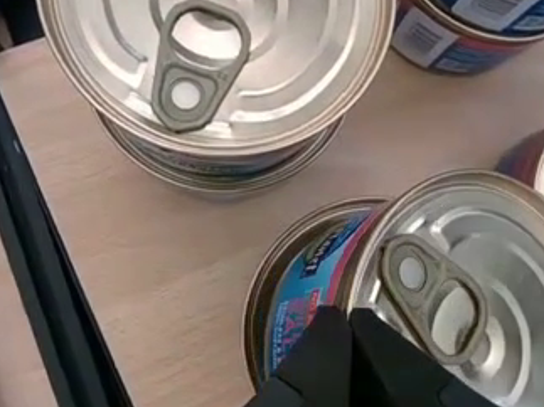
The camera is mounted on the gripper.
1. What's the camera's distance to pixel (86, 76)? Use a full sentence.
Pixel (86, 76) lies at roughly 0.135 metres from the camera.
2. Report the depth value at pixel (110, 392). Use a full sentence.
In camera coordinates, pixel (110, 392) has a depth of 0.218 metres.
3. Tell me the depth offset from pixel (106, 12) to pixel (49, 145). Use a full sentence.
Behind pixel (106, 12), at a greater camera distance, sits pixel (49, 145), by 0.072 metres.
4. What is the distance between pixel (106, 12) and pixel (51, 96), measured point to point? Use a full sentence.
The distance separating pixel (106, 12) and pixel (51, 96) is roughly 0.085 metres.
5. farther from camera: pixel (287, 216) than pixel (298, 347)?
Yes.
